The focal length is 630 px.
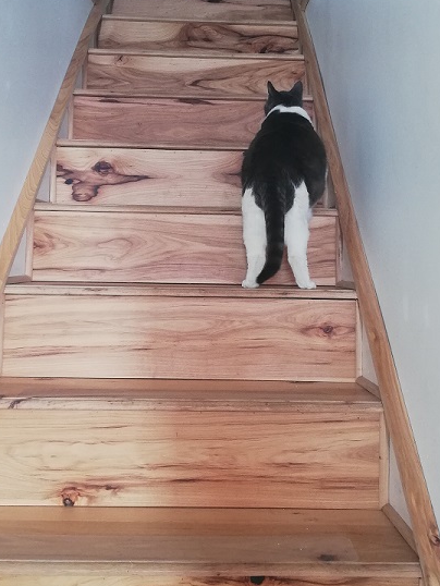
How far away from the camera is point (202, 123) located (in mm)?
1992

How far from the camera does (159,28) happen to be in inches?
96.0

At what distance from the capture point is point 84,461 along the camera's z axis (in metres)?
1.15

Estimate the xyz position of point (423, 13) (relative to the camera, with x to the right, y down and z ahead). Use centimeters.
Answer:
(35, -47, 103)

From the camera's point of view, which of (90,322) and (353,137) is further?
(353,137)

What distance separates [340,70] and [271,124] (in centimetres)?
29

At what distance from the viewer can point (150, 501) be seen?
3.78 ft

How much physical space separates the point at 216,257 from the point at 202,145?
0.43 metres

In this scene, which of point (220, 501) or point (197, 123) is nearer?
point (220, 501)

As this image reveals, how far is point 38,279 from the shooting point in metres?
1.55

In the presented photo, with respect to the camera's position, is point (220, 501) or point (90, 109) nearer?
point (220, 501)

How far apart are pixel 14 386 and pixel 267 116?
1034 mm

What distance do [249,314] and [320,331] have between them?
16 centimetres

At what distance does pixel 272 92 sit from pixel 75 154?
0.61 metres

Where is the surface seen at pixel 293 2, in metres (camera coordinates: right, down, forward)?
(0.33, -1.28, 2.66)

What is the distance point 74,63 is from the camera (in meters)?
2.06

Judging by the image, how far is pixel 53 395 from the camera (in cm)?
117

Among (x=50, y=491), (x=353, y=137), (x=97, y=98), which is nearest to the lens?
(x=50, y=491)

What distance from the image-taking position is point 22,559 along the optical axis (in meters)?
0.95

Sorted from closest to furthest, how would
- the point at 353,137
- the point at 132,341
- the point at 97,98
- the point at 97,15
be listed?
the point at 132,341
the point at 353,137
the point at 97,98
the point at 97,15

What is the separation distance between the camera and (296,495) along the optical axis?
1166mm

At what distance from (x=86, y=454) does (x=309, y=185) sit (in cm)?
84

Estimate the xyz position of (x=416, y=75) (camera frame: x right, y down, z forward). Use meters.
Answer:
(0.34, -0.38, 1.07)
